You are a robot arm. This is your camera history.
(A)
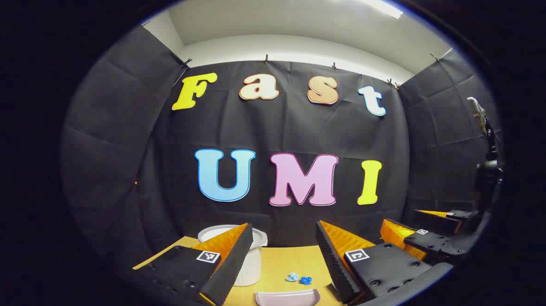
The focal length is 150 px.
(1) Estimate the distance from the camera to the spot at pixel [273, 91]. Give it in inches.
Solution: 30.9 inches
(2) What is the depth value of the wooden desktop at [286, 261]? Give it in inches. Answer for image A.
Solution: 19.2 inches
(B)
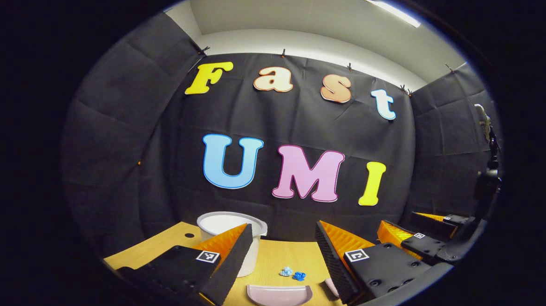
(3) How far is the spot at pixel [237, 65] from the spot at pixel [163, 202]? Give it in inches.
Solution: 43.8 inches
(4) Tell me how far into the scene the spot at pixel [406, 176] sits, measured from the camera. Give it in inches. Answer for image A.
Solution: 24.8 inches
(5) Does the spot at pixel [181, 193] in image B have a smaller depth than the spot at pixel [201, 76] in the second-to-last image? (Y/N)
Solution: Y
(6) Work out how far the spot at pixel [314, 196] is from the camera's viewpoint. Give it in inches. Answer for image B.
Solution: 26.1 inches
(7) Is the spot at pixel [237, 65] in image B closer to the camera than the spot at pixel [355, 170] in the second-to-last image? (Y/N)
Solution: N
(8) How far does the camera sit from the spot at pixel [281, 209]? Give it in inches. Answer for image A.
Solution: 26.0 inches
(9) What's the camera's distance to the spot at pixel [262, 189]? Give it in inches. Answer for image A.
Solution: 26.7 inches
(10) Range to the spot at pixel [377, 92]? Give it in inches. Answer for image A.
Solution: 29.9 inches
